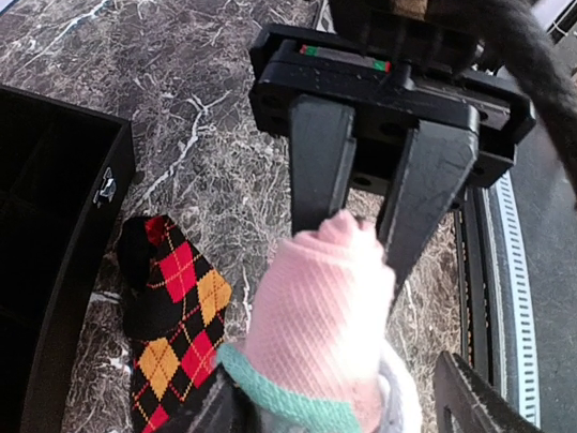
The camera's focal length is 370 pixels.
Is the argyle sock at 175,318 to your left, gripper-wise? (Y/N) Y.
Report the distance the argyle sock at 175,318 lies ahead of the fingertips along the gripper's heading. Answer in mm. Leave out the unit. 126
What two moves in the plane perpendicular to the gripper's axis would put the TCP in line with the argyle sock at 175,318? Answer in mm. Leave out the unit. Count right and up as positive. -127, -114
